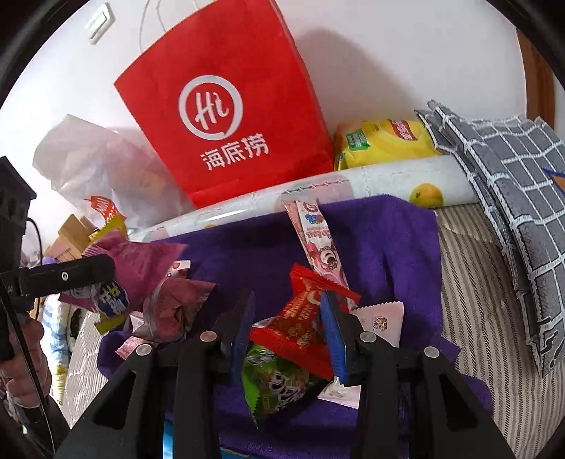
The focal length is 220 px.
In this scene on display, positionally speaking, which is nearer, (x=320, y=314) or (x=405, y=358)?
(x=405, y=358)

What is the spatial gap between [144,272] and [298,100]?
0.675 ft

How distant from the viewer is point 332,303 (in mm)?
102

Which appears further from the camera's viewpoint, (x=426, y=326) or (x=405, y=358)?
(x=426, y=326)

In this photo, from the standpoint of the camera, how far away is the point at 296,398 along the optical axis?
0.109 metres

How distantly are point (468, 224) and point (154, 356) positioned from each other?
27.0 centimetres

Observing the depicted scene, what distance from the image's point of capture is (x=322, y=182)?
0.217 m

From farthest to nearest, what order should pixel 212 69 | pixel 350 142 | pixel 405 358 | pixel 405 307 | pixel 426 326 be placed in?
1. pixel 350 142
2. pixel 212 69
3. pixel 405 307
4. pixel 426 326
5. pixel 405 358

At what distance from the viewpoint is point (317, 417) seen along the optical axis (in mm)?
111

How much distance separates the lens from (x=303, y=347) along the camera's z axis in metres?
0.107

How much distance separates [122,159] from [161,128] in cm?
11.0

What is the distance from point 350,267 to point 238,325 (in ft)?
0.404

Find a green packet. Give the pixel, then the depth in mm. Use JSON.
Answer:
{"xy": [279, 385], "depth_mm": 99}

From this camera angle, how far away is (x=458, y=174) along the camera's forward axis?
16.9 cm

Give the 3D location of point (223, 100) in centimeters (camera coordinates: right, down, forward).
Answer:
(-6.9, -15.1, 19.3)

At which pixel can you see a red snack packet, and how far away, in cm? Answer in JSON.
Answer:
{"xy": [300, 318], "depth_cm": 11.9}

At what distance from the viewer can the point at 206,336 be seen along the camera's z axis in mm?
75

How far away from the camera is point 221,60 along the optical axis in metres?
0.155

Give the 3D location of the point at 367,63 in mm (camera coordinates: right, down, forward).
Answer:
(119, -262, 227)
